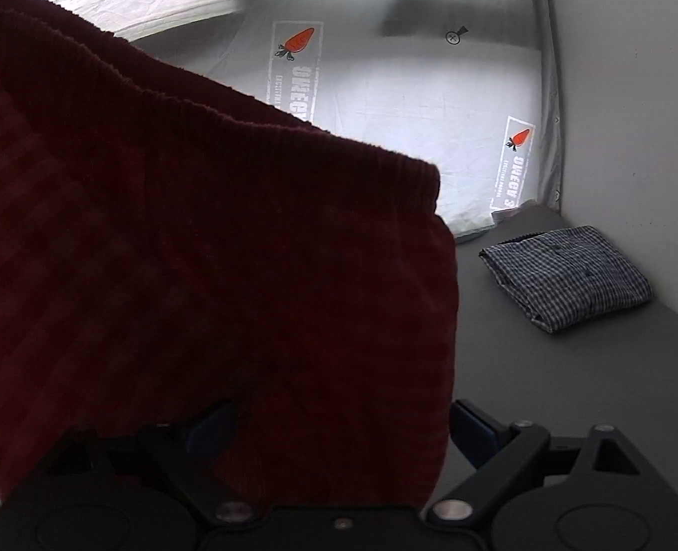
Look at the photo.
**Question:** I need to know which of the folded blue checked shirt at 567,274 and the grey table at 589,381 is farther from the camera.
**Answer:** folded blue checked shirt

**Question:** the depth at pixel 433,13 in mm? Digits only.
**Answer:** 546

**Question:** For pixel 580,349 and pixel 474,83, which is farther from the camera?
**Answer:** pixel 474,83

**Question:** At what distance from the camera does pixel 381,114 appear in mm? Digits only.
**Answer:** 625

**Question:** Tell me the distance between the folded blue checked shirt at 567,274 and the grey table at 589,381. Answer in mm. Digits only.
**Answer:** 187

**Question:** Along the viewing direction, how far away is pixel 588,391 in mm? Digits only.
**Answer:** 374

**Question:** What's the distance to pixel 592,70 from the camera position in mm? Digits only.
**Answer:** 515

